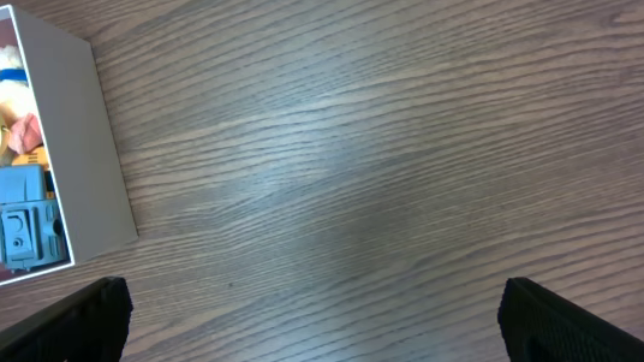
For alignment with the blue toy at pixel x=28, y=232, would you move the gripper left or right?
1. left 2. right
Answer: 1. left
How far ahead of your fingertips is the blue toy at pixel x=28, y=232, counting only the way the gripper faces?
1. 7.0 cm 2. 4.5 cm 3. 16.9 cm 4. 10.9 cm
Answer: 3. 16.9 cm
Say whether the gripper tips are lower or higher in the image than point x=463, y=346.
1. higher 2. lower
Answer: 1. higher
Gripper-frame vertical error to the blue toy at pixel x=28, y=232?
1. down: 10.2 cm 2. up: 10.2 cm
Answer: 1. down: 10.2 cm
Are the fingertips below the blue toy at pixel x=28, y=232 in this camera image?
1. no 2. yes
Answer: 2. yes
